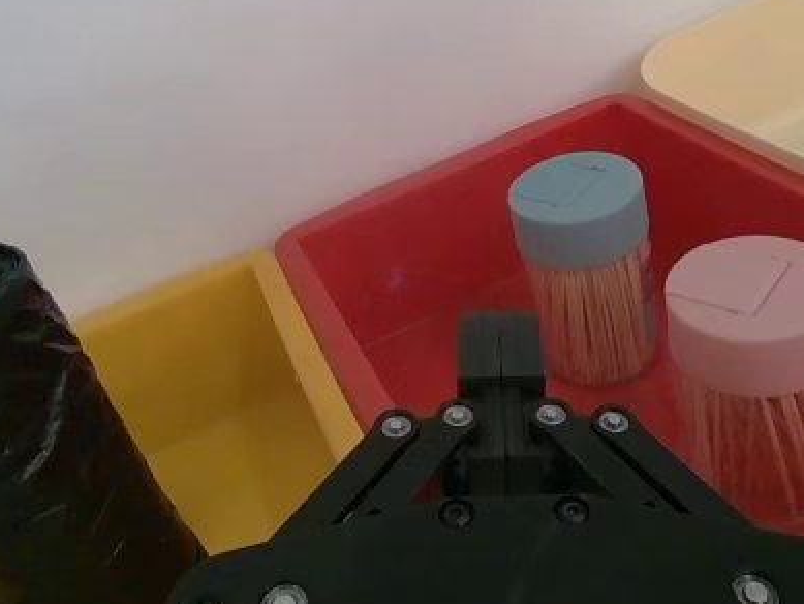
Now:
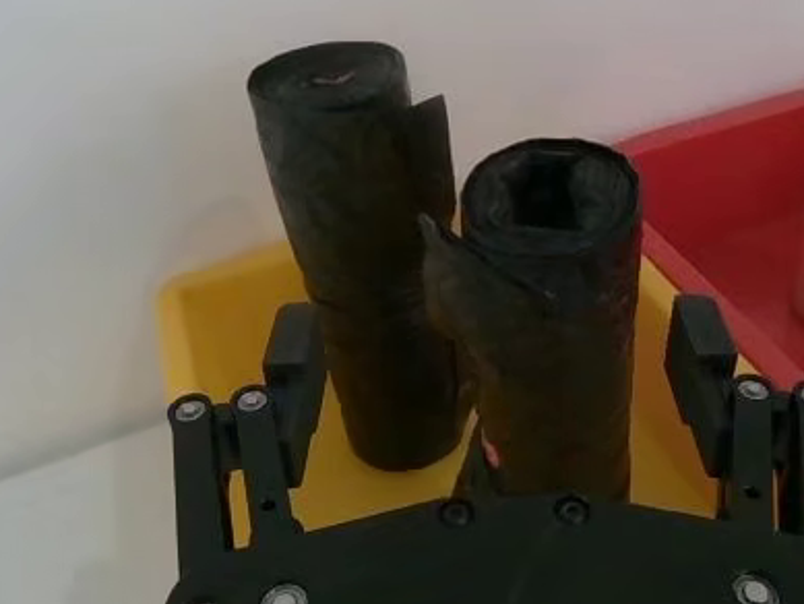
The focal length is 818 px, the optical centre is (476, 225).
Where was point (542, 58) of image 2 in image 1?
[229, 134]
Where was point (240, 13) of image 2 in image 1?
out of view
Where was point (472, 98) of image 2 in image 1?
[156, 187]
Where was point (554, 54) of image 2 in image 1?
[243, 127]
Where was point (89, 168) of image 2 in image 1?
out of view
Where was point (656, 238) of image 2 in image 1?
[330, 312]
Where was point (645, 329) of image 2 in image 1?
[311, 416]
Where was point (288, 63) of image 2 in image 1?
out of view
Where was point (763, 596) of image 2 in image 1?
on the gripper
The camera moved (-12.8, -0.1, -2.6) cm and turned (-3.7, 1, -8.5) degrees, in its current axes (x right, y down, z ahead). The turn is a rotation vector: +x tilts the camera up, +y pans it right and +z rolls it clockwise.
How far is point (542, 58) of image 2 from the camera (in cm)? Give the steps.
Same point in image 1: (229, 134)
Lens distortion: small
With the camera's turn undone = (229, 134) rotated by (3.7, -1, 8.5) degrees = (231, 42)
Shift in x = 231 - 542 = -311 px
Pixels from centre = 231 - 476 = -245 px
Depth = (focal length · move right - pixels from centre · move ahead) / shift = (818 · (-12.8) - (-245) · (-2.6)) / (-311) = (-10470.4 - 637) / (-311) = -11107.4 / (-311) = 35.7 cm
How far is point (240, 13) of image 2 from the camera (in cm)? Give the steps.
Same point in image 1: out of view, so can't triangulate
Estimated depth ≈ 29.3 cm
